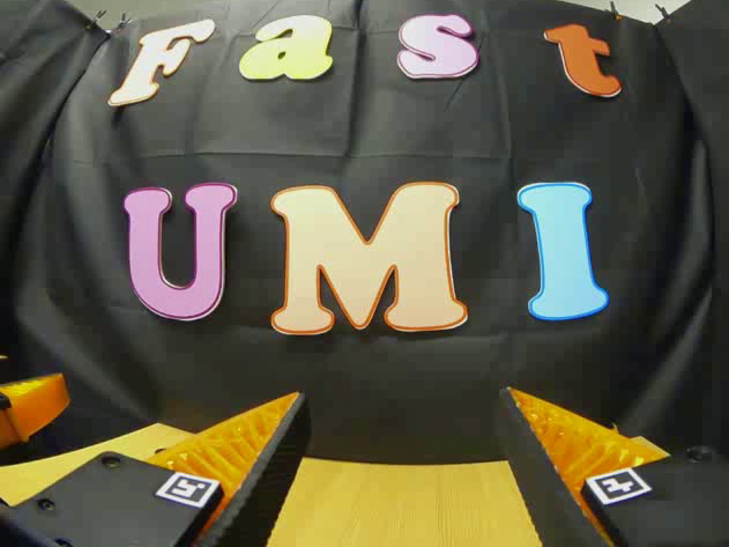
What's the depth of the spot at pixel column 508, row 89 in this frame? I'd estimate 68.9 cm.
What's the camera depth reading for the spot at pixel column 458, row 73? Roughly 70.7 cm.
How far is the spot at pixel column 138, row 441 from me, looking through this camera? Its depth is about 63.5 cm.
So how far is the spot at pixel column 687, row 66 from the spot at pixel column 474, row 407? Somewhere around 122.4 cm.
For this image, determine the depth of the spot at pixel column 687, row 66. I'd say 60.0 cm.
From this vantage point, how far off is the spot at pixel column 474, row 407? Maybe 64.2 cm.
